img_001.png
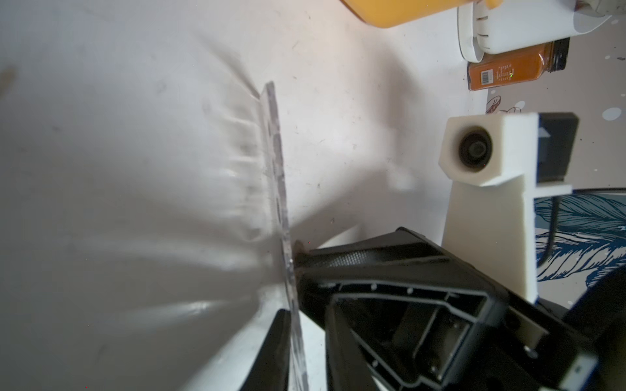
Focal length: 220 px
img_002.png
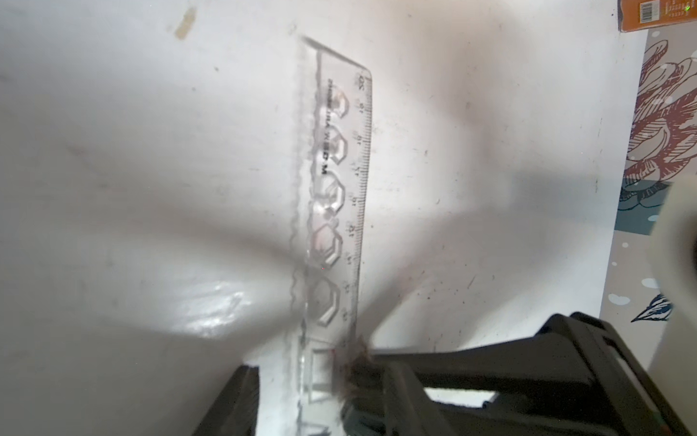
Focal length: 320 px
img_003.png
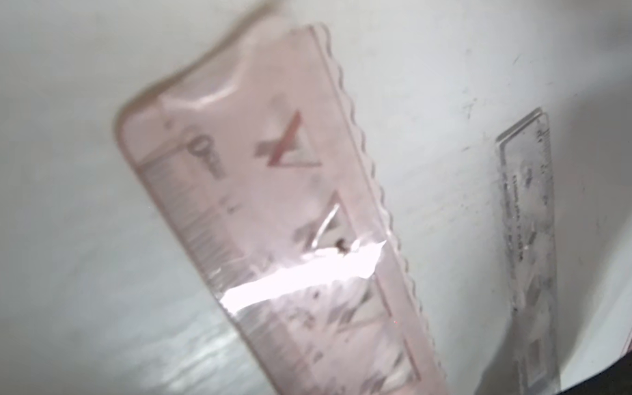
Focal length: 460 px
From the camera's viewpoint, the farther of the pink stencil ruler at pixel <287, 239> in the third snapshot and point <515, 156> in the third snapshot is point <515, 156> in the third snapshot.
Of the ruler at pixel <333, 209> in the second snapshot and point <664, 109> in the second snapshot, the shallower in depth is the ruler at pixel <333, 209> in the second snapshot.
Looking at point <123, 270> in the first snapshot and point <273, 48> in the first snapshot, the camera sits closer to point <123, 270> in the first snapshot.
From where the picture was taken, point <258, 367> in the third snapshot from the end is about 6.3 cm away.
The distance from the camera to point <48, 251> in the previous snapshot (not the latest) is 5.9 cm.
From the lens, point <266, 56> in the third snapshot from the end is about 8.8 cm away.
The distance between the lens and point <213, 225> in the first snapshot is 8.1 cm.
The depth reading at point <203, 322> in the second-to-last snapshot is 8.5 cm.
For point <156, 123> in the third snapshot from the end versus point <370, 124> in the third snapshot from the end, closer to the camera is point <156, 123> in the third snapshot from the end.
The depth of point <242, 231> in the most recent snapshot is 7.0 cm.
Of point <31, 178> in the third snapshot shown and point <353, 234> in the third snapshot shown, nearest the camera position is point <31, 178> in the third snapshot shown.
